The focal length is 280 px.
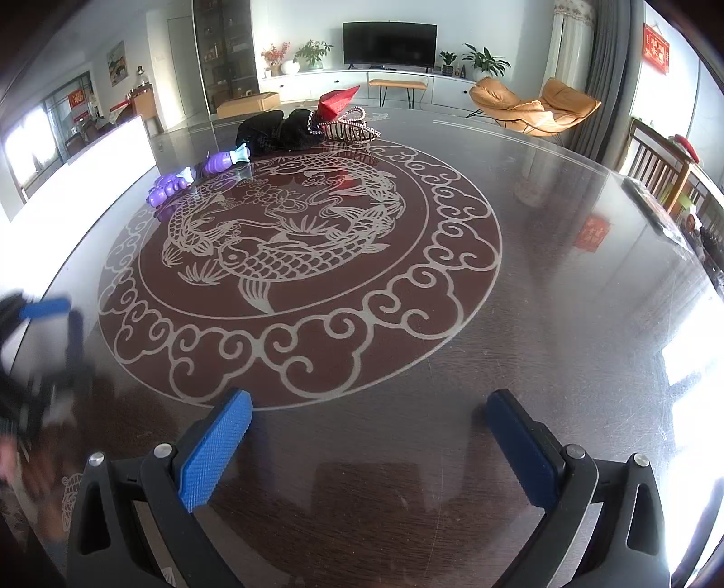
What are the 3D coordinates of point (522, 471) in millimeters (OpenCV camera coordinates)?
(52, 54, 71)

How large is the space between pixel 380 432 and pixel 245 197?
22.1cm

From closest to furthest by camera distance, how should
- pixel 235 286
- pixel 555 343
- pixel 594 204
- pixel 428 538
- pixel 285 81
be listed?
pixel 428 538
pixel 555 343
pixel 235 286
pixel 594 204
pixel 285 81

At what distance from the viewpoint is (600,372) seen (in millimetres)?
120

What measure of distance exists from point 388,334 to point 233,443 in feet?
0.289

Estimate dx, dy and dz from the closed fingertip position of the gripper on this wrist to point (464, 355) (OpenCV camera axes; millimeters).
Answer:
(47, -14, 1)

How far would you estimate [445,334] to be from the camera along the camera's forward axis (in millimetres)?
138

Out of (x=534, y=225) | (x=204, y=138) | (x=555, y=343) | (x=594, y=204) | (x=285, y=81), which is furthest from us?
(x=285, y=81)

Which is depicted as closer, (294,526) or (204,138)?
(294,526)

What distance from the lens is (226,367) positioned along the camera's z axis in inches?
4.99

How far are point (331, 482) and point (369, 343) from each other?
0.068 metres

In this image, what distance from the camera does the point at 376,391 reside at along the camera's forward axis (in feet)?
0.397

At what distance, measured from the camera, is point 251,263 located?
6.63 inches

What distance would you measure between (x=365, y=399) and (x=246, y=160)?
0.286 m

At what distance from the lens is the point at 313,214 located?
0.652 ft

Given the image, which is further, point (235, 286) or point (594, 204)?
point (594, 204)

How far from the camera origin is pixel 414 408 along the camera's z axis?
0.116 metres

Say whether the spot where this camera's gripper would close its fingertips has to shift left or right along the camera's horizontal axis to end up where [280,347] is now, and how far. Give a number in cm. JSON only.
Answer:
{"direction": "left", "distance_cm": 4.4}

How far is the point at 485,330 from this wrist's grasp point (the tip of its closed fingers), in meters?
0.068

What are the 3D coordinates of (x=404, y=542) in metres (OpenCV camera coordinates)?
(0.015, 0.092, 0.081)

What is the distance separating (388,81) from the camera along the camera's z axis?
74.68 inches

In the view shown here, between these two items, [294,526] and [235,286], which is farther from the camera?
[235,286]

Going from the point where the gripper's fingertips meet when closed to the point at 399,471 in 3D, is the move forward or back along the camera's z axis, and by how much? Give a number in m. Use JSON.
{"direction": "back", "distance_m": 0.029}

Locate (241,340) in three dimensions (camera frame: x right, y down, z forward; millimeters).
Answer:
(-65, 16, 136)

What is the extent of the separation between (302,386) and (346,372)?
22 mm

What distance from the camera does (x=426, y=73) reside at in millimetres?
1839

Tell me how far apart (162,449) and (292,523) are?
0.060 metres
